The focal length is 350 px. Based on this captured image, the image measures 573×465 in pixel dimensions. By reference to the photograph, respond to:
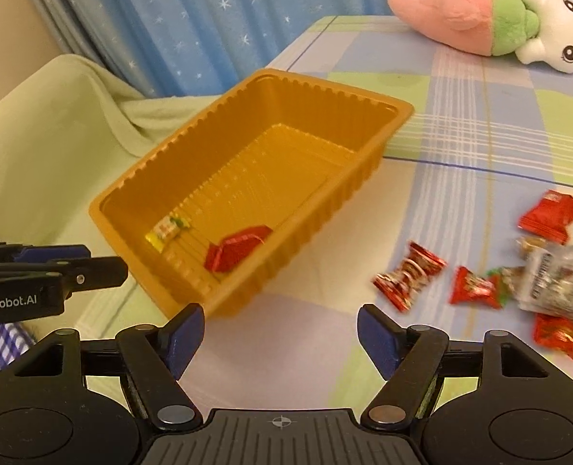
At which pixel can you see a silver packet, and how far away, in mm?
(571,282), 193 mm

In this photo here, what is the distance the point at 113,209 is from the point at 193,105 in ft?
2.307

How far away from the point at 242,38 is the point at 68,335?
952 millimetres

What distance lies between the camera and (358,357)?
0.245 meters

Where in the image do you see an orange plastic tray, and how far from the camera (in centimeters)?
(330,88), 35.5 centimeters

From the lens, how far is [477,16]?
1.186 feet

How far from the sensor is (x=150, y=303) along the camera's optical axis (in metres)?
0.325

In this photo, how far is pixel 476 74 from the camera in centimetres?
41.3

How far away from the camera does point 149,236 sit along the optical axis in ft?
1.216

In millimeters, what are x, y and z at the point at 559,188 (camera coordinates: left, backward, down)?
(-266, -274, -41)

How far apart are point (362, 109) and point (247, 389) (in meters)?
0.277

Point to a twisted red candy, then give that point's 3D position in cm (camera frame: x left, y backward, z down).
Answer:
[410,274], at (-9.3, -25.8, 3.2)

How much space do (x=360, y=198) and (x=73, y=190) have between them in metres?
1.057

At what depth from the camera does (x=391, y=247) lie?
0.295 meters

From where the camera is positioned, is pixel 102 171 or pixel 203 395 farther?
pixel 102 171

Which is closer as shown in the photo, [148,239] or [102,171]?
[148,239]

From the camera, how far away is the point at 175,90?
1.133 m

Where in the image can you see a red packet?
(239, 253)

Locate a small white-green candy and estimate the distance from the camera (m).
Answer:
(169,231), 0.359 m

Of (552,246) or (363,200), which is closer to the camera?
(552,246)

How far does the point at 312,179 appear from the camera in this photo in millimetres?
368

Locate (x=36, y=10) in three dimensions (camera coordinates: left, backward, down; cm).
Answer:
(97.3, -94.2, -86.1)
